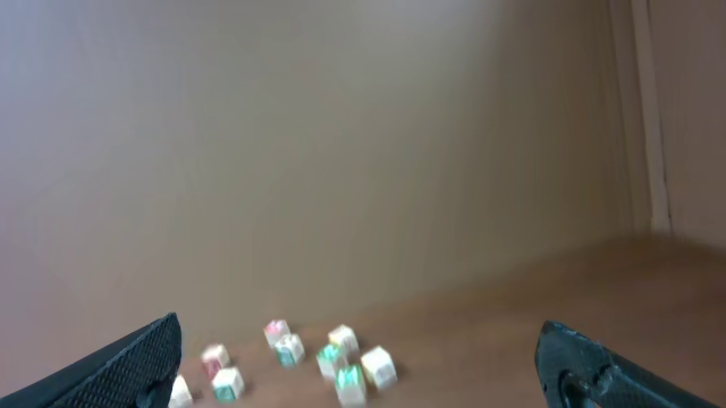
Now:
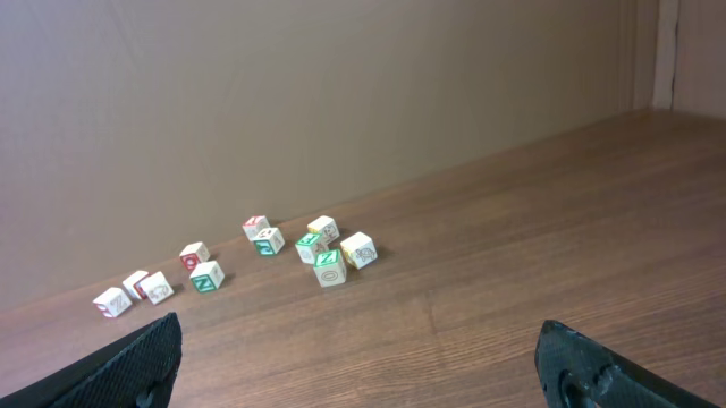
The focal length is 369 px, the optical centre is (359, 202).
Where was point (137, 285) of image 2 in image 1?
hidden
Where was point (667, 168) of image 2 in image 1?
[673, 298]
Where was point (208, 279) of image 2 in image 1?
[228, 388]
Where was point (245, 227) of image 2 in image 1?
[266, 330]
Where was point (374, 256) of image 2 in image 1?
[393, 374]
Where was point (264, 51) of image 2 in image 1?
[299, 173]
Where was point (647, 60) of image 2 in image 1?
[642, 189]
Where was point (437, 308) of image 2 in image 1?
out of view
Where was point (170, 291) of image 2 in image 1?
[189, 398]
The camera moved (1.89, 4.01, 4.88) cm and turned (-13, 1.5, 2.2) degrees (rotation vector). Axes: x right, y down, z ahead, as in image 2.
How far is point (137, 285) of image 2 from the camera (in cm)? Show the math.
Same point in image 1: hidden, so can't triangulate
Estimated depth ≈ 53.6 cm
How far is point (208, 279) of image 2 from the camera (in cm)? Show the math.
Same point in image 1: (228, 388)
Lens distortion: small
Corrected for the turn = (228, 388) rotated by (13, -1.5, -2.2) degrees = (234, 298)
Shift in x = 234 - 208 = 26 px
Pixels from centre = 234 - 359 = -125 px
Depth = (focal length · move right - pixels from centre · move ahead) / shift = (369 · 1.89 - (-125) · 4.88) / 26 = (697.41 - (-610)) / 26 = 1307.41 / 26 = 50.3 cm
